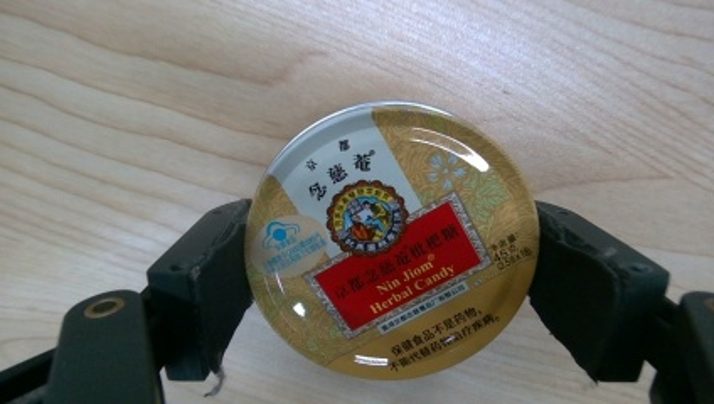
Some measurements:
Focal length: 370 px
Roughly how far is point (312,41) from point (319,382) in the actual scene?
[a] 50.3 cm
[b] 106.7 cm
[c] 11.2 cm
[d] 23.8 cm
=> c
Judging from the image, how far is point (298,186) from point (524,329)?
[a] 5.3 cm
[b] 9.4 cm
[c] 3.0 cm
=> b
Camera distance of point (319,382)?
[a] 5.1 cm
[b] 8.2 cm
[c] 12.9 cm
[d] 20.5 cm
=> c
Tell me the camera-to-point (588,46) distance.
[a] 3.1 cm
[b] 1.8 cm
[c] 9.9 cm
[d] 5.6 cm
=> c
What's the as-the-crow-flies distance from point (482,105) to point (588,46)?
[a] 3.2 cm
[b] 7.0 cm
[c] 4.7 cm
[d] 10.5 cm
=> a
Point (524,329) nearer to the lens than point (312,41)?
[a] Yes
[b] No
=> b
